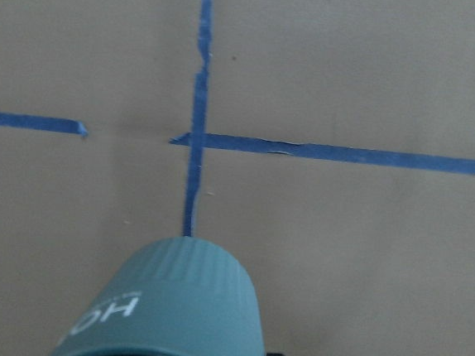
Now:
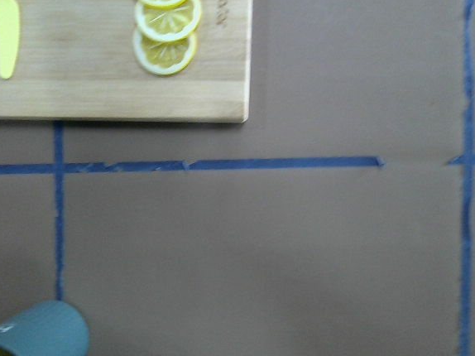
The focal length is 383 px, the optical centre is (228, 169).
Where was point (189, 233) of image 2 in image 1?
out of view
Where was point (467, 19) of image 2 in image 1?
out of view
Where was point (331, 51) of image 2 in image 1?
out of view
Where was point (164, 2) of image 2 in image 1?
out of view
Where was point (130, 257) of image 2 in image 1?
out of view
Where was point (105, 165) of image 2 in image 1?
out of view
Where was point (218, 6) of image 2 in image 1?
out of view
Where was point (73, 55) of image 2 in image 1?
out of view
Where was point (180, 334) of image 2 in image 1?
out of view
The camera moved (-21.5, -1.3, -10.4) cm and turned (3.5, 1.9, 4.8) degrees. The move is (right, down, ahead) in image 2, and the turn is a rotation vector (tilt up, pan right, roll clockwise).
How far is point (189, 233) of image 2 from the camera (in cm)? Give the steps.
Match in image 1: out of view, so can't triangulate
Depth by eye ~ 38.4 cm
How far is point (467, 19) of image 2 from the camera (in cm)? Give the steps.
Match in image 1: out of view, so can't triangulate
Depth by eye ~ 36.8 cm
